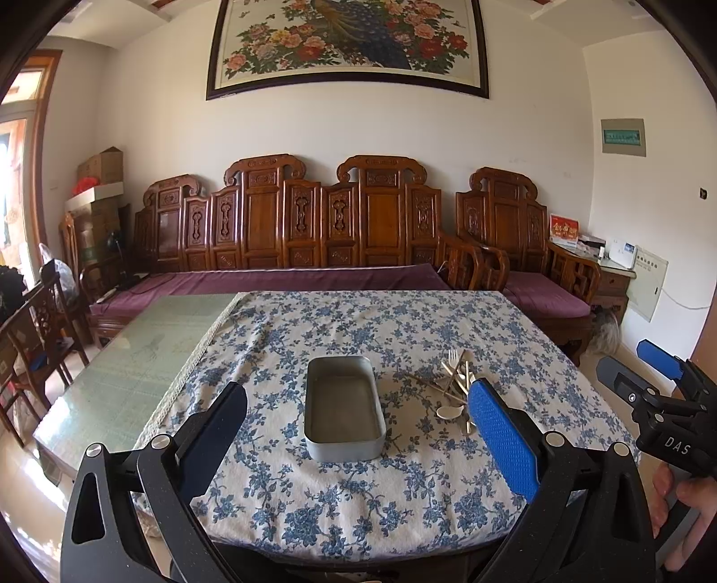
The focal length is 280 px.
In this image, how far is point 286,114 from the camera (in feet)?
4.366

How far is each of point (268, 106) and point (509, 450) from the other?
185.9cm

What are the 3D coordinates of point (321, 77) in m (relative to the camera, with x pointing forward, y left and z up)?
(1.218, 0.221, 1.359)

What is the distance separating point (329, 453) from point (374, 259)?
131.5cm

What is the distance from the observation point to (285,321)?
2.520 feet

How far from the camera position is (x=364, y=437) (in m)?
0.422

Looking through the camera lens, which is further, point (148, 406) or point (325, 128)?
point (325, 128)

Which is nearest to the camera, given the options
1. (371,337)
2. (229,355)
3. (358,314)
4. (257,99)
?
(229,355)

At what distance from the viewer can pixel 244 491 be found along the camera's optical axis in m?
0.312

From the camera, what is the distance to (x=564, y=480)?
0.156 feet

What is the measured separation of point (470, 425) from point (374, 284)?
3.138 feet

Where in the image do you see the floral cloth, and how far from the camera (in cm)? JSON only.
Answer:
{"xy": [359, 502], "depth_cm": 31.1}

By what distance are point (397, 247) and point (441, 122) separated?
2.797 ft

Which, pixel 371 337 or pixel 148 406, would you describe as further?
pixel 371 337

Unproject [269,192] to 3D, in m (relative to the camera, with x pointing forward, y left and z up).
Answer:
(1.478, 0.522, 0.666)

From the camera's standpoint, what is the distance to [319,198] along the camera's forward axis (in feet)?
4.910

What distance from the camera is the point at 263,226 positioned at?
1.522 metres

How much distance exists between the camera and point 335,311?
0.828 metres
